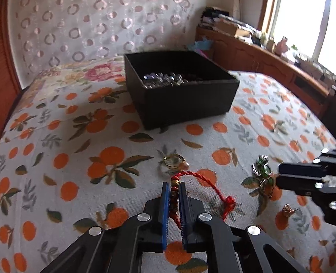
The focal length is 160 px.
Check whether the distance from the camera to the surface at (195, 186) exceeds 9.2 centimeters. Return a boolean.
true
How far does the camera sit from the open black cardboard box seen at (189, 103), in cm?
around 17.6 centimeters
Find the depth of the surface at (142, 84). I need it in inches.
around 5.8 inches
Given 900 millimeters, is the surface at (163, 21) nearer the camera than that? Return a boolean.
false
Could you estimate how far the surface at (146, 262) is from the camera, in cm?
around 9.0 centimeters
